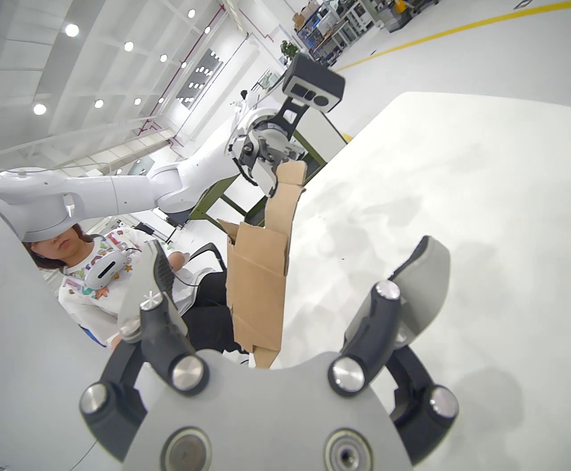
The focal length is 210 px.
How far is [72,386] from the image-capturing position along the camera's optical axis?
0.276 meters

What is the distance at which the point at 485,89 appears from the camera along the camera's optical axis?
949 mm

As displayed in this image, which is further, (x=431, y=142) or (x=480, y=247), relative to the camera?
(x=431, y=142)

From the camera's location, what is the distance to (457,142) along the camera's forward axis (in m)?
0.311

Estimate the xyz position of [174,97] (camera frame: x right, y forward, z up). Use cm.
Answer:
(-276.7, 517.3, 313.0)

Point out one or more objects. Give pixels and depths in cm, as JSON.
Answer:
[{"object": "carton", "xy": [255, 276], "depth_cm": 22.1}]

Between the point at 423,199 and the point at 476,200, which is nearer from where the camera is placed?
the point at 476,200

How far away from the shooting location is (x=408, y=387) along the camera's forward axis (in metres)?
0.067

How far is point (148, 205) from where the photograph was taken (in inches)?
19.24

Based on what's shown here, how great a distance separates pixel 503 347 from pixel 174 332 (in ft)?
0.804

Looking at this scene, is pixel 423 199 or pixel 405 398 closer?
pixel 405 398

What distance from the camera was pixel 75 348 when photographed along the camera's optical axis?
313 mm

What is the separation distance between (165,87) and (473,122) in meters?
6.743

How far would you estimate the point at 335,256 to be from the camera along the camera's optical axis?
0.381m

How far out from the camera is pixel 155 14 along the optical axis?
3777 mm

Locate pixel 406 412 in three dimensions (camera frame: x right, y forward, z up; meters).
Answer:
(0.039, 0.061, -0.061)

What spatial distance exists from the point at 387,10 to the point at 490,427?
3027mm

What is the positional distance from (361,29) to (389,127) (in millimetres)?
3105
